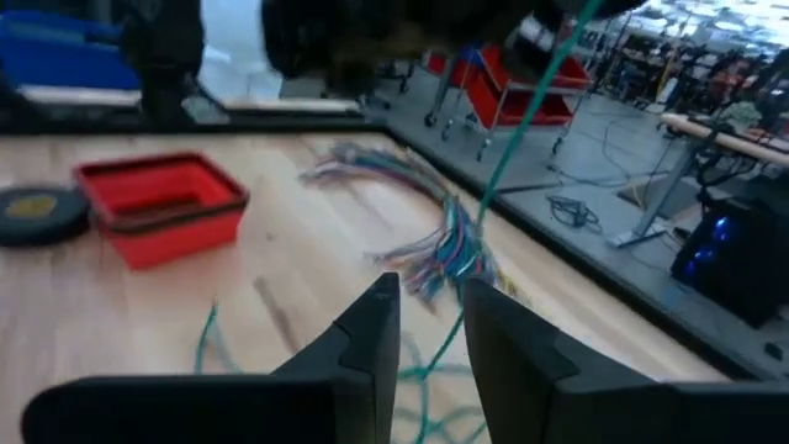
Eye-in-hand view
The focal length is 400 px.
To sit in the horizontal centre of the image, should the red box at x=149, y=191 move right or left?
right

The camera is staying still. Which way should the small black spool move so it's centred from side to side in the photo?
right

